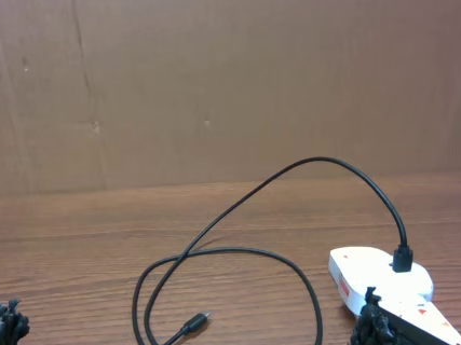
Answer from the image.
Are my fingertips within 15cm of the connector located at (x=402, y=263)? Yes or no? -> No
